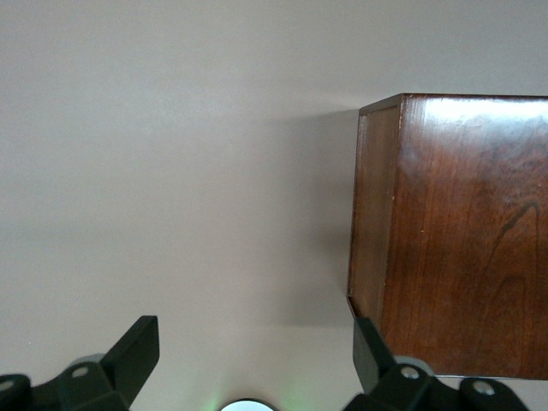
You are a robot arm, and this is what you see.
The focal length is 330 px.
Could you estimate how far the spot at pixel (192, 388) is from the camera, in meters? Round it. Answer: It's roughly 0.69 meters from the lens.
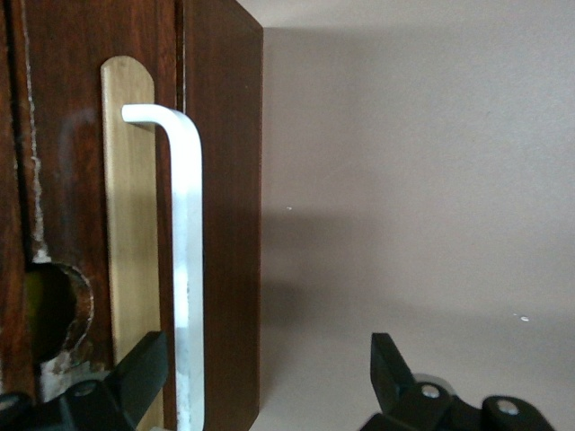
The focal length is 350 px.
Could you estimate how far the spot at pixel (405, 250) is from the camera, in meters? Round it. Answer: It's roughly 0.27 meters from the lens.
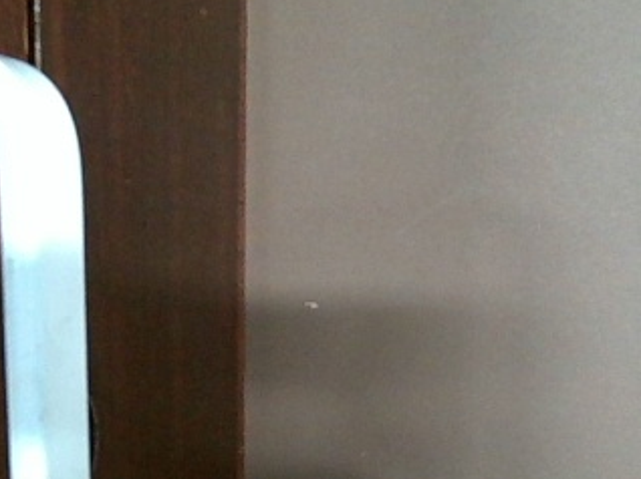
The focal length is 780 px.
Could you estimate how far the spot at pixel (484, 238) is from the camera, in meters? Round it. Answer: It's roughly 0.25 meters from the lens.
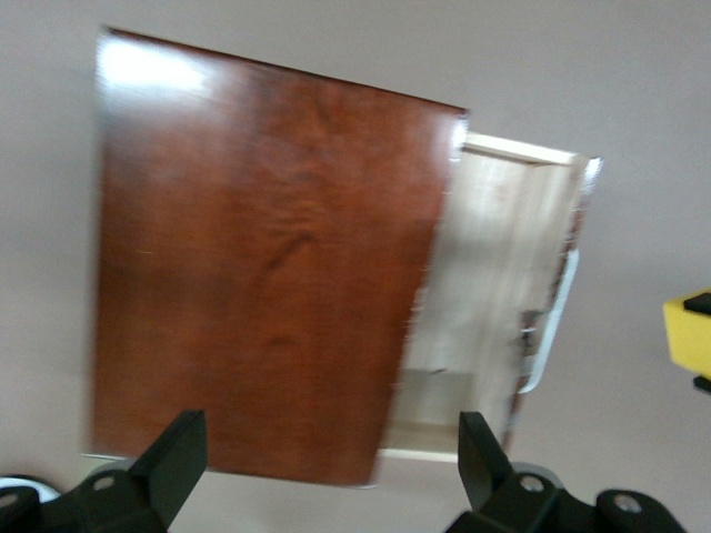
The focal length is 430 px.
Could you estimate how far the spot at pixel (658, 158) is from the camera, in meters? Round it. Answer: It's roughly 0.55 meters from the lens.
